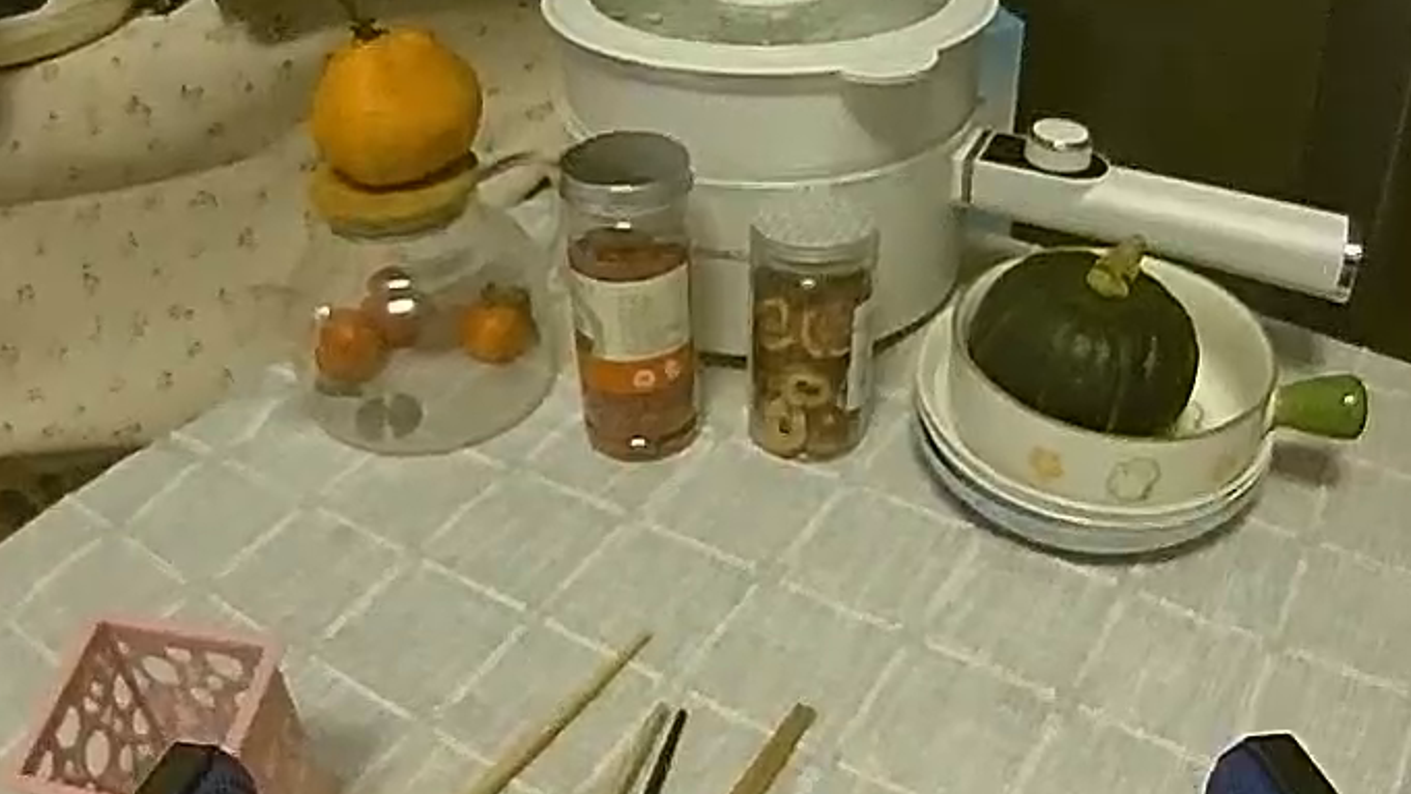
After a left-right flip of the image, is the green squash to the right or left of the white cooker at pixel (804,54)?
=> left
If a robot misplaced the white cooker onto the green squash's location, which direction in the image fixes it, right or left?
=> left
